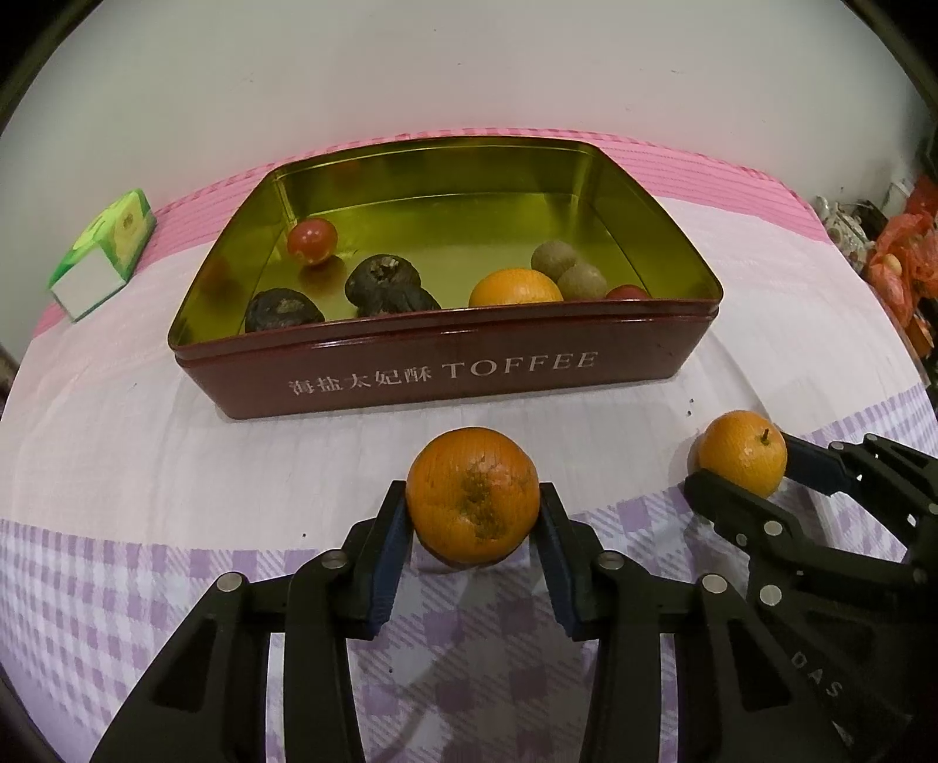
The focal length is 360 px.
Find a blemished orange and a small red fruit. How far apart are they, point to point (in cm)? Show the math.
Blemished orange: at (473, 491), depth ≈ 9.7 cm
Small red fruit: at (311, 242), depth ≈ 18.3 cm
Offset in the image plane ≈ 15.0 cm
Depth offset = 18.3 − 9.7 = 8.6 cm
Distance = √(offset in the image plane² + depth offset²) = √(15.0² + 8.6²) = 17.3 cm
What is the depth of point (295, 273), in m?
0.199
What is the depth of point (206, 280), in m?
0.135
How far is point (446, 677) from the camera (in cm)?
9.6
